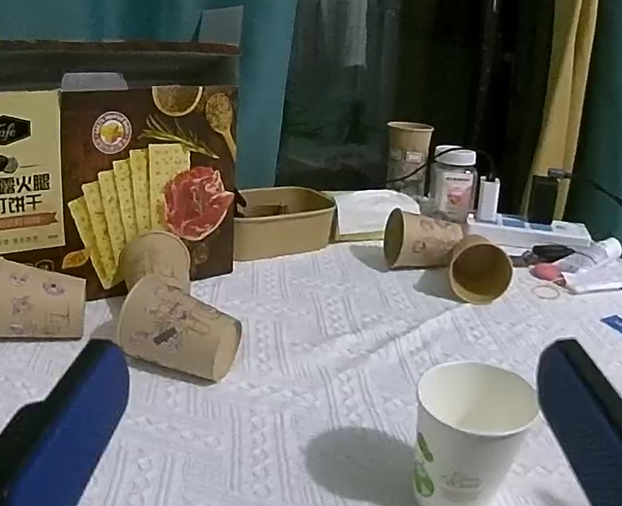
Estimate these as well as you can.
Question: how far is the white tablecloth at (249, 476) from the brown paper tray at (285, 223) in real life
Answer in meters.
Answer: 0.400 meters

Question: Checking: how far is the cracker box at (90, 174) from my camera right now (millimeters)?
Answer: 503 millimeters

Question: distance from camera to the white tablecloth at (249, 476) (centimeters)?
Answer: 34.1 centimeters

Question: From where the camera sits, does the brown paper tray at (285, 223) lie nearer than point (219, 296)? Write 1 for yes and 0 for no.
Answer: 0

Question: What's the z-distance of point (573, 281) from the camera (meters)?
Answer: 0.634 meters

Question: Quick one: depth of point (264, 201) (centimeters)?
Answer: 77.3 centimeters

